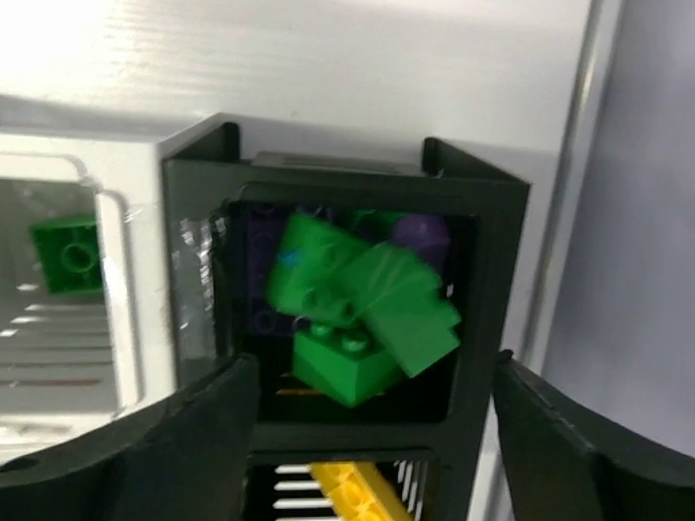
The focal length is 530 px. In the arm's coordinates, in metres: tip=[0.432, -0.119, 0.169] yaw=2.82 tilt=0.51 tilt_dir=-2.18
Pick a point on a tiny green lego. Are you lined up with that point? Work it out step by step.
Tiny green lego: pixel (65, 242)
Where the gripper would land: (366, 336)
Error right in the image: about -0.122 m
Error up in the image: about 0.012 m
Image right, in the arm's axes = (cos(yaw), sin(yaw)) = (cos(2.82), sin(2.82)) = (-0.949, 0.316)
Image up, in the arm's axes = (-sin(yaw), cos(yaw)) = (-0.316, -0.949)
Move = error right * image right + error up * image up = -0.122 * (-0.949, 0.316) + 0.012 * (-0.316, -0.949) = (0.112, -0.050) m
Target = tip + move = (0.432, -0.119) + (0.112, -0.050) = (0.544, -0.169) m
Distance to move = sqrt(0.112^2 + (-0.050)^2) = 0.123 m
Lined up (within 0.02 m)? 0.123 >= 0.02, so no
